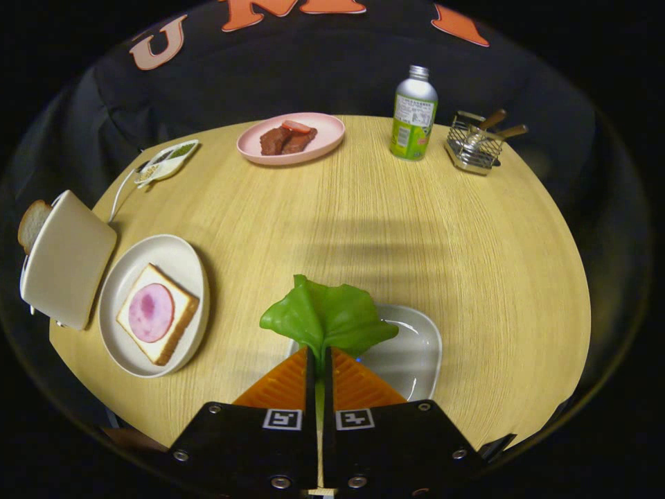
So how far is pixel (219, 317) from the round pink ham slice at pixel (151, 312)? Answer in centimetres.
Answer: 9.2 cm
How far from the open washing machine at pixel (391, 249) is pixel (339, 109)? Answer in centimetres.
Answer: I can't spot any open washing machine.
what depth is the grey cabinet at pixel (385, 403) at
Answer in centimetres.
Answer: I don't see any grey cabinet in this image.
